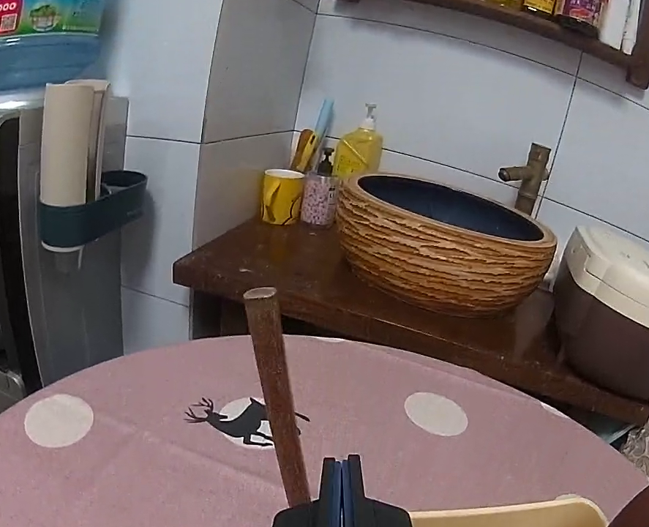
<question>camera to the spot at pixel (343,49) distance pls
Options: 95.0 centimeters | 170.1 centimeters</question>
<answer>95.0 centimeters</answer>
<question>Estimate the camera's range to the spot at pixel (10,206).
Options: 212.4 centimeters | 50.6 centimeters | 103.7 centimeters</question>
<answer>50.6 centimeters</answer>
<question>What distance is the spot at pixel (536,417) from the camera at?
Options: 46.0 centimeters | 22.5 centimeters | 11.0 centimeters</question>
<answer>46.0 centimeters</answer>
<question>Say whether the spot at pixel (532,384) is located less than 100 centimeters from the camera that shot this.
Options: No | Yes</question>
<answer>Yes</answer>
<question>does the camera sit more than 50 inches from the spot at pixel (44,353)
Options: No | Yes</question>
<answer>No</answer>
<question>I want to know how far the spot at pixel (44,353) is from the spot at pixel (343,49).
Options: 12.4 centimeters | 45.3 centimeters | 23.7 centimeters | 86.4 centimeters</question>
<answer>86.4 centimeters</answer>
